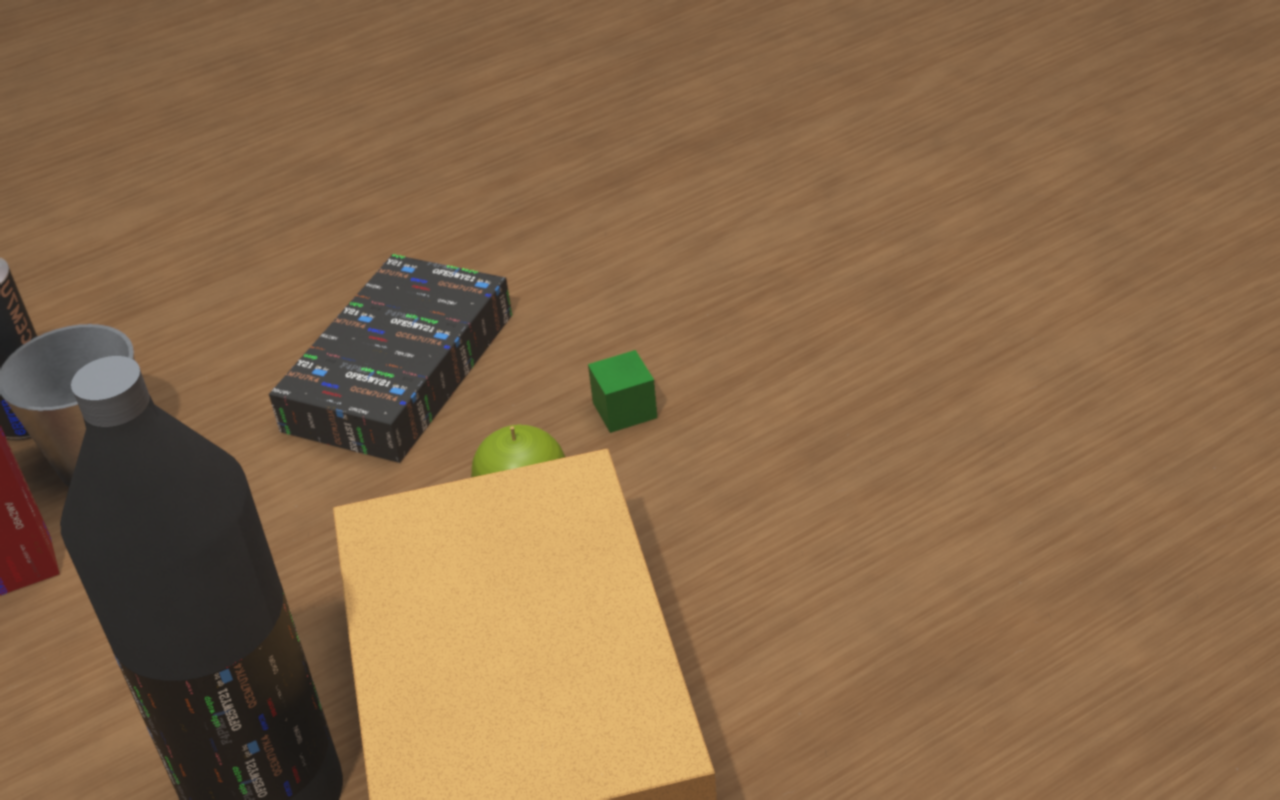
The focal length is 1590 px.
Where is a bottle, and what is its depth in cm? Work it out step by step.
Location: (192, 600)
Opposite edges: (98, 619), (273, 561)
Apparent size = √((273 - 98)² + (619 - 561)²) = 184 px
Real size ≈ 8.5 cm
Depth = focal length × real size / apparent size = 1590 × 8.5 / 184 = 73.5 cm
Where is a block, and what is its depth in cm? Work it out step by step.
Location: (623, 391)
Opposite edges: (612, 357), (633, 425)
Apparent size = √((633 - 612)² + (425 - 357)²) = 71 px
Real size ≈ 5.0 cm
Depth = focal length × real size / apparent size = 1590 × 5.0 / 71 = 112.0 cm
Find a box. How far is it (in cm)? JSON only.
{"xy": [392, 357], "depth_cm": 113.6}
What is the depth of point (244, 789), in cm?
83.3
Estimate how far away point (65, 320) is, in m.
1.263
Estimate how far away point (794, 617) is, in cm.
97.6
